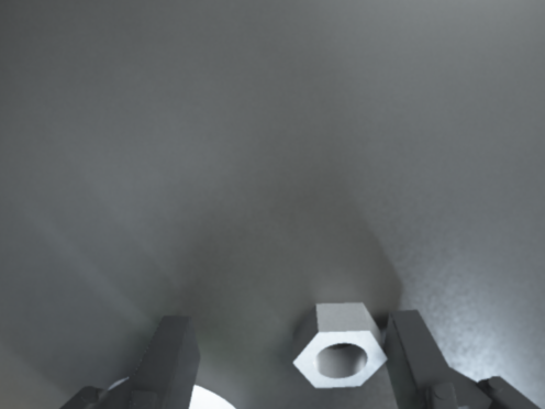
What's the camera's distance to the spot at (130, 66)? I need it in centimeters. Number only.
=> 8.8
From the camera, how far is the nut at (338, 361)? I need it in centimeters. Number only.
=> 11.8
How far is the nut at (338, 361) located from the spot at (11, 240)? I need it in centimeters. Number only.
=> 12.2
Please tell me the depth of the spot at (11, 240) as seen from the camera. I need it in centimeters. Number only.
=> 11.2
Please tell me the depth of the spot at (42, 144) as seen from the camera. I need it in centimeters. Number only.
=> 9.7
